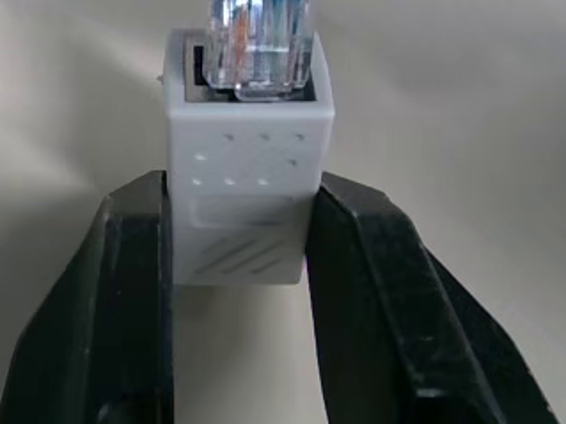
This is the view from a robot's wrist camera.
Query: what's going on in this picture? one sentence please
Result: a black two-fingered gripper is holding a small white block-shaped connector with a clear plastic plug at its top end, over a plain pale surface.
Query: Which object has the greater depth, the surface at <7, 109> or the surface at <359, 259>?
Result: The surface at <7, 109>
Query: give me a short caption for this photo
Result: gripper holding a white connector with a clear plug
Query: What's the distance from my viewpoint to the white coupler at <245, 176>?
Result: 9 cm
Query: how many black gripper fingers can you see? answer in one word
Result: two
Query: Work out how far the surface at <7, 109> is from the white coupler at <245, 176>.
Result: 4 cm
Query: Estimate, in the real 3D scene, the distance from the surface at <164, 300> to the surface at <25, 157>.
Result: 5 cm
